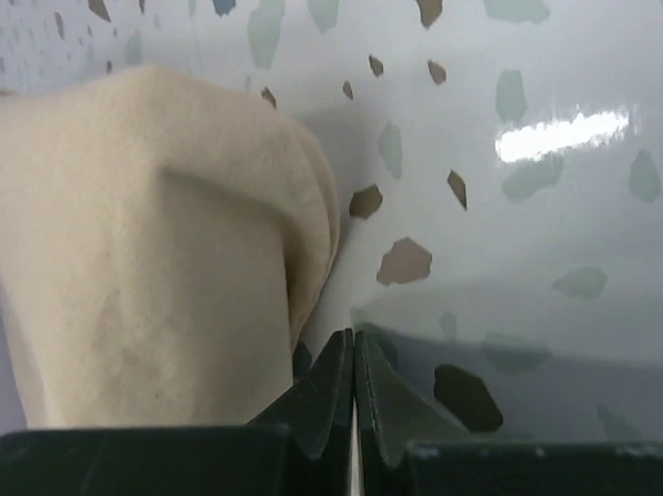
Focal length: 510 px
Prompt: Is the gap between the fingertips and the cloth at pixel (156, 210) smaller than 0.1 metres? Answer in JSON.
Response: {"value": true}

